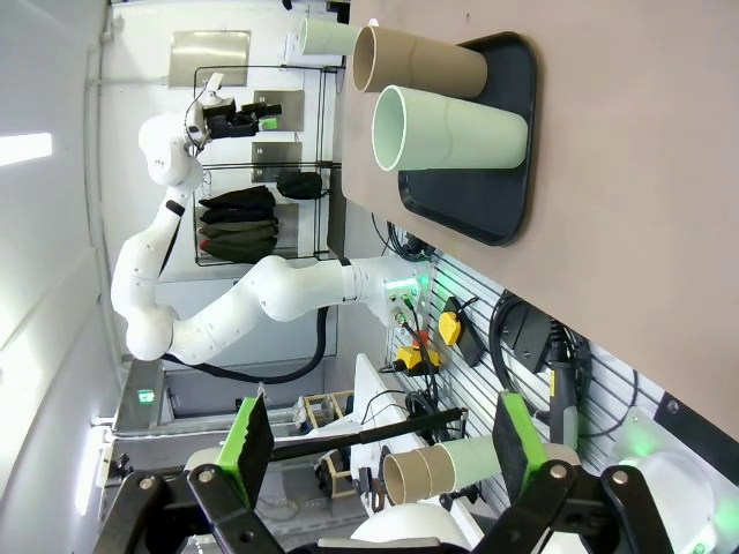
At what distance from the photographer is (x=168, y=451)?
3.263 metres

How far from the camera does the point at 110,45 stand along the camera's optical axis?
126.76 inches

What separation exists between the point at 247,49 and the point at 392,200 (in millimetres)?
3916

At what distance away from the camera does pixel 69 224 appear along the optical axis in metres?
2.981

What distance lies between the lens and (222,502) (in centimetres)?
9.1

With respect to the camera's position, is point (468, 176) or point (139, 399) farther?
point (139, 399)

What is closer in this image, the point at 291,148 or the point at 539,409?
the point at 539,409

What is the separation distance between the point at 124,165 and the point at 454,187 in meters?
4.279

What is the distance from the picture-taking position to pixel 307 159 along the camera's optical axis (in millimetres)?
4221

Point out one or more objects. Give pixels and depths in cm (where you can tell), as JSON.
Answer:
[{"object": "tray", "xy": [497, 173]}, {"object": "brown cup", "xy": [422, 64], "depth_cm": 43.5}]

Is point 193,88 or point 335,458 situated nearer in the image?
point 335,458

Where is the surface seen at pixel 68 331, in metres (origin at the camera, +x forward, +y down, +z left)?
(2.805, 0.365, 2.510)

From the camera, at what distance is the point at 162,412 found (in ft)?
14.038

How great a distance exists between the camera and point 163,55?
346.0 centimetres

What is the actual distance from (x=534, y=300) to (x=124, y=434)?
154.83 inches

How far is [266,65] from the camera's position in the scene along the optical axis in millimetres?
3797

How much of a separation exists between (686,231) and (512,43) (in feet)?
0.991

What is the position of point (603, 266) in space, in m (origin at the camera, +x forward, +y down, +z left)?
(0.348, -0.020, -0.217)
